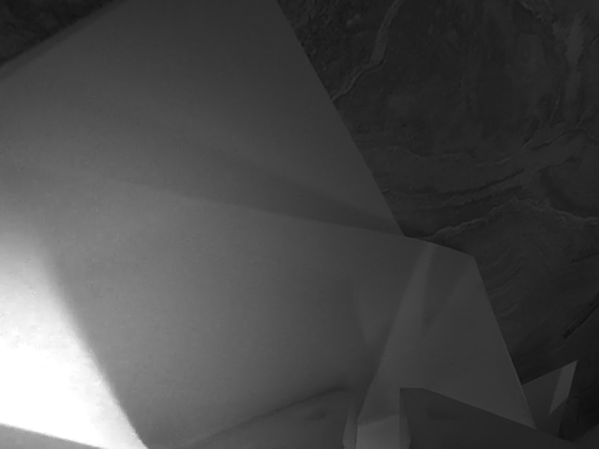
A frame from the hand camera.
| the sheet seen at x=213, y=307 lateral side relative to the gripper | left |
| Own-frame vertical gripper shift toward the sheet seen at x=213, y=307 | up |
